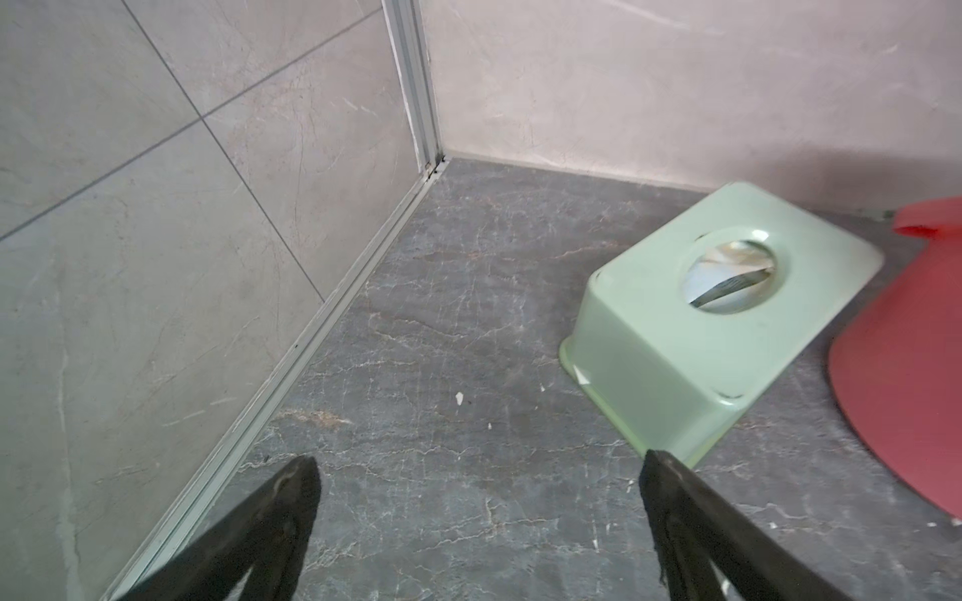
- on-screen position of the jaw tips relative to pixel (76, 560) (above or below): Above.
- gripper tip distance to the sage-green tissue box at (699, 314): 172 millimeters.
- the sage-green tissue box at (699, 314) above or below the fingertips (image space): Above.
